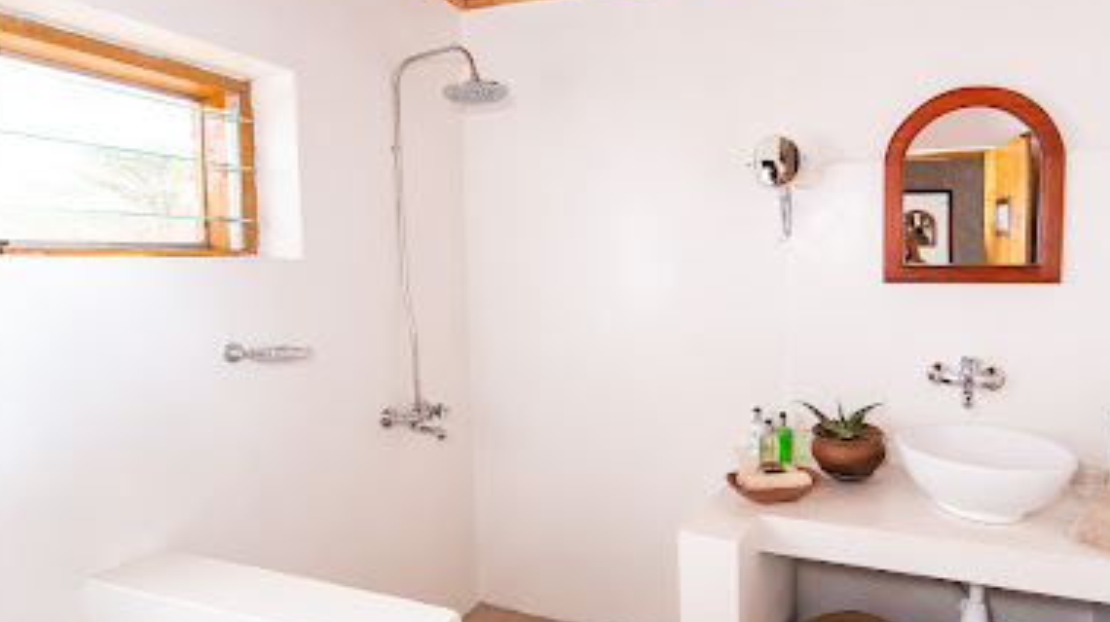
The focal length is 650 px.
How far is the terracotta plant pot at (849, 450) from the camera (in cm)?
178.3
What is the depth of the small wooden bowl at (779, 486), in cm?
166.9
